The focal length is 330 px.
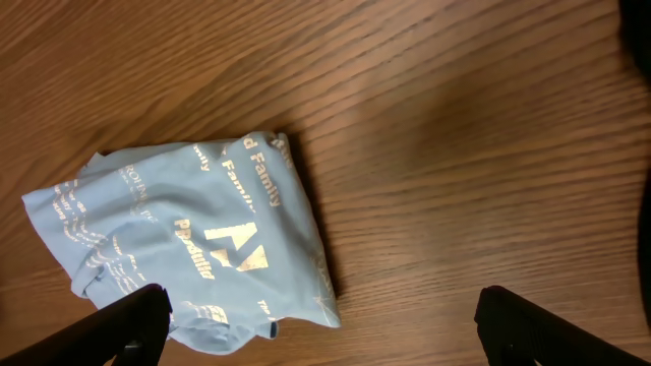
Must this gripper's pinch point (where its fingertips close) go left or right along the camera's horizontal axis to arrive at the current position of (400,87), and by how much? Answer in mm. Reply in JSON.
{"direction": "right", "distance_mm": 52}

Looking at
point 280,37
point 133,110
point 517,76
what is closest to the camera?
point 517,76

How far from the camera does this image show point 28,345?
0.473 m

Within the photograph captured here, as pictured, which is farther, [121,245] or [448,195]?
[121,245]

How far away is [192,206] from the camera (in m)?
0.241

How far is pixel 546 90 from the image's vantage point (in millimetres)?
198

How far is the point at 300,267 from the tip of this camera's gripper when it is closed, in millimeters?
153

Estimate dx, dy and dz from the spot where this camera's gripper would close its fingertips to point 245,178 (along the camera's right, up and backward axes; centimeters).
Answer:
(-5.3, 3.7, -13.2)

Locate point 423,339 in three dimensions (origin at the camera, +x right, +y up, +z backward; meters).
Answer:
(0.088, -0.137, -0.286)

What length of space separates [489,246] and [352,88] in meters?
0.152

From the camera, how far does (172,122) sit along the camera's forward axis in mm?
277

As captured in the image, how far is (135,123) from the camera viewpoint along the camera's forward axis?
0.944ft

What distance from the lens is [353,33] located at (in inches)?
8.52

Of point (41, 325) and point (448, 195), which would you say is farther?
point (41, 325)

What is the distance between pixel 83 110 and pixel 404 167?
11.35 inches

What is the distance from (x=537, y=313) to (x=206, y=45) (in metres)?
0.255

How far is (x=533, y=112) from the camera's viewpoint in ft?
0.669

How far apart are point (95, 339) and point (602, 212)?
0.272m

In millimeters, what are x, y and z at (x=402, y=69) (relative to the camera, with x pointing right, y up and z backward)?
(52, 73, -216)

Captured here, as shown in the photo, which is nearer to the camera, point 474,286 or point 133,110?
point 474,286

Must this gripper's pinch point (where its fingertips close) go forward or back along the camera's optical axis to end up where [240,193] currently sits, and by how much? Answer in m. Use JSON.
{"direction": "forward", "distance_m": 0.137}

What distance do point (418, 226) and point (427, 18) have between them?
0.469ft

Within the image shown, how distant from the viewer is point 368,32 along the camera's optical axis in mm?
213

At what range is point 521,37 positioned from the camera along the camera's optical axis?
0.193m

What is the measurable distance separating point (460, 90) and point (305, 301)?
0.607ft

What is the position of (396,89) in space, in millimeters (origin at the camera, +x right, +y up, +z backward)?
(50, 62, -222)

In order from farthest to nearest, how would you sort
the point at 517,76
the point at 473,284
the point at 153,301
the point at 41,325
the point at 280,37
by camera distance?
the point at 41,325, the point at 473,284, the point at 280,37, the point at 517,76, the point at 153,301
